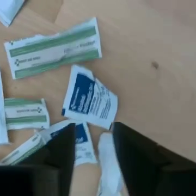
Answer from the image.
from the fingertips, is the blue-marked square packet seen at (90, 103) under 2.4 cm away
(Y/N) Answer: N.
